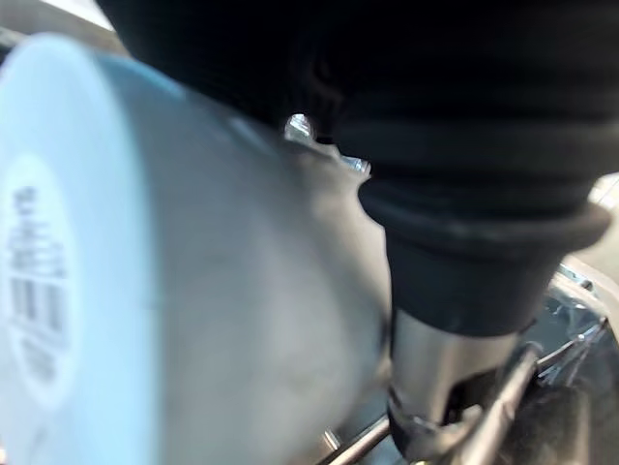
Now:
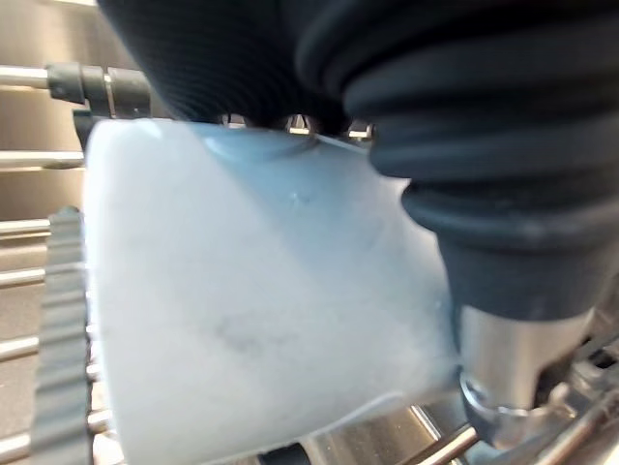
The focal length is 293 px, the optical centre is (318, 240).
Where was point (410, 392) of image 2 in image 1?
[340, 390]
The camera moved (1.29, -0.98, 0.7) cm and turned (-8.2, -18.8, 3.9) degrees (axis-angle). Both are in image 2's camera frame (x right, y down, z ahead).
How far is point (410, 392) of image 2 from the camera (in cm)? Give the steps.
Same point in image 1: (340, 390)
Lens distortion: small
With the camera's turn undone = (340, 390) rotated by (8.2, 18.8, -3.9) degrees = (448, 345)
Disparity in y = 345 − 392 = -47 px
Pixels from centre = 345 − 240 = 105 px
Depth = (focal length × move down − pixels from centre × move ahead) / disparity = (293 × (-0.98) − 105 × 0.7) / (-47) = (-287.14 − 73.5) / (-47) = -360.64 / (-47) = 7.7 cm
